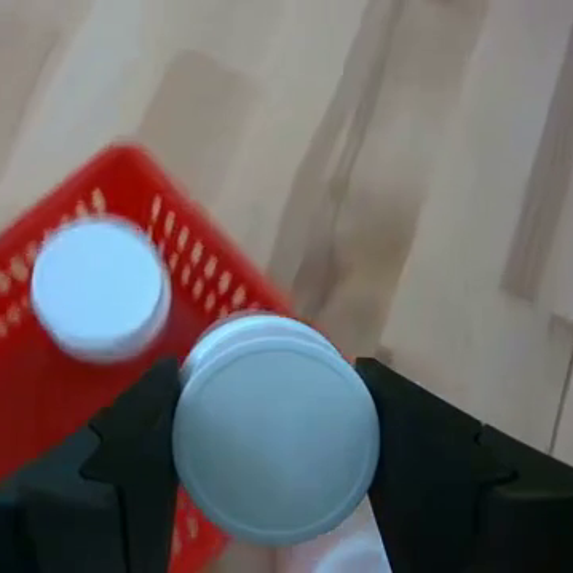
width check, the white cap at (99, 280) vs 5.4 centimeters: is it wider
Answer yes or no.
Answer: no
